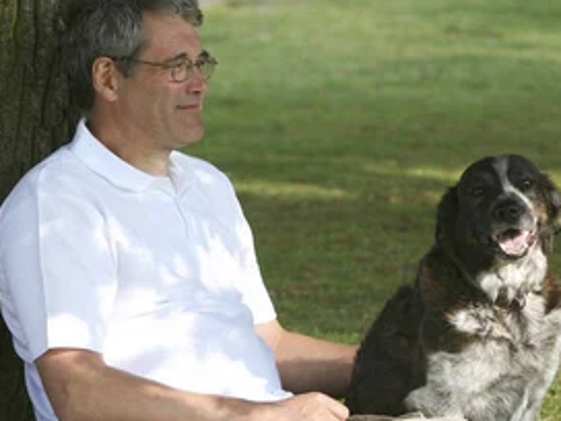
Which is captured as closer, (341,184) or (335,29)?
(341,184)

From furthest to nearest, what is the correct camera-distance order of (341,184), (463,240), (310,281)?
(341,184) > (310,281) > (463,240)

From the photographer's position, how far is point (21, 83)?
11.5m

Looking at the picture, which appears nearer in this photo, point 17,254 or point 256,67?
point 17,254

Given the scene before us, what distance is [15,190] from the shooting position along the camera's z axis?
10999 mm

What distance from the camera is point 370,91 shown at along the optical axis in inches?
1495

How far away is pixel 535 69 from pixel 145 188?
29.3 meters

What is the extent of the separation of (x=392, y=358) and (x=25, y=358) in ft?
7.62

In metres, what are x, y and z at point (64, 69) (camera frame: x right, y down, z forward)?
(-0.61, -0.40, 11.54)

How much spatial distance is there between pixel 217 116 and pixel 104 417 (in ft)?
81.0

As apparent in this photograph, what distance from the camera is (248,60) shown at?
135 feet

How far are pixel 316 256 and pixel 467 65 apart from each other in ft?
58.4

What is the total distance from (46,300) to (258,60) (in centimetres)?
3063

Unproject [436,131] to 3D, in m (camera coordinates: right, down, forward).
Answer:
(1.28, -0.65, 33.34)

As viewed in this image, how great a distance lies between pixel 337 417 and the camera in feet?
36.1

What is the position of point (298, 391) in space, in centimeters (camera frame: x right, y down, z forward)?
(5, 56, 1265)

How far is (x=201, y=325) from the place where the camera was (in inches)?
442

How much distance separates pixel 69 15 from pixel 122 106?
1.15 feet

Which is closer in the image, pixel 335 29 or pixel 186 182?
pixel 186 182

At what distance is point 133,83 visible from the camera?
11.3 m

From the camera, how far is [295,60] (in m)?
41.3

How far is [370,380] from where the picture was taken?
42.7ft

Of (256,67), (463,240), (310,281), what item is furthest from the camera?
(256,67)
